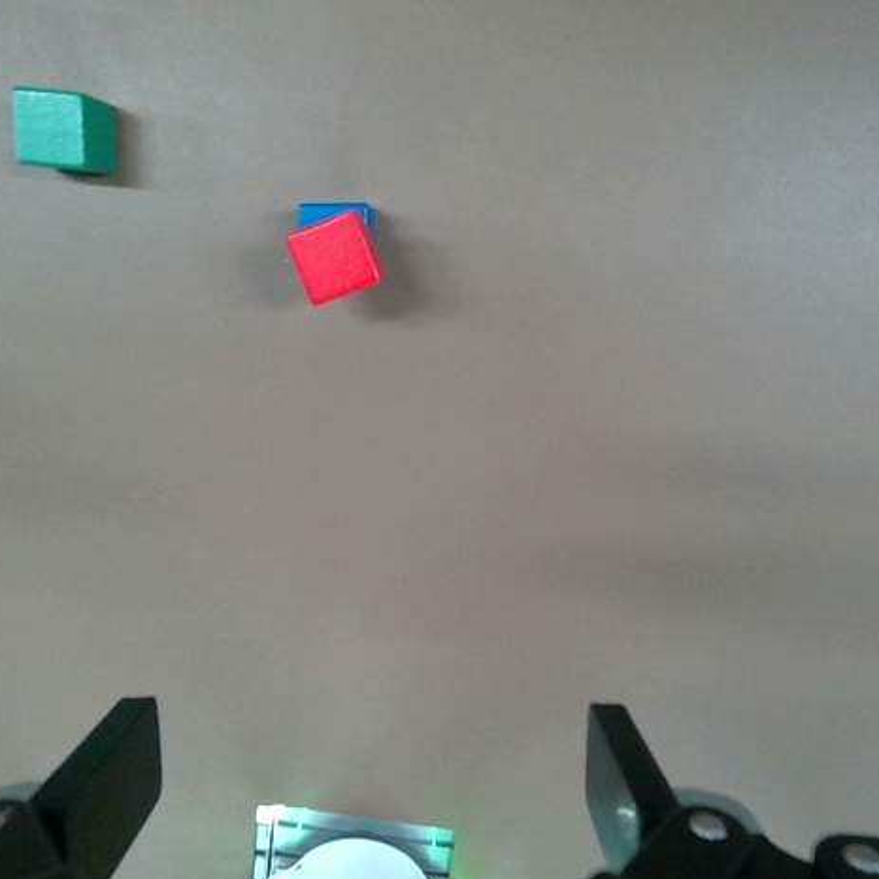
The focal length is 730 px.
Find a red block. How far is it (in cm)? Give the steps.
Pixel: (334, 253)
Edge pixels: (322, 220), (348, 293)
Apparent size = √((348 − 322)² + (293 − 220)²) = 77 px
Real size ≈ 4.9 cm
Depth = focal length × real size / apparent size = 730 × 4.9 / 77 = 46.5 cm
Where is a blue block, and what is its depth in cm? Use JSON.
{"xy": [314, 212], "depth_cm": 51.6}
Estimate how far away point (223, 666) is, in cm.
67.4
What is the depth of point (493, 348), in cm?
58.6
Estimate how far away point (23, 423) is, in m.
0.614
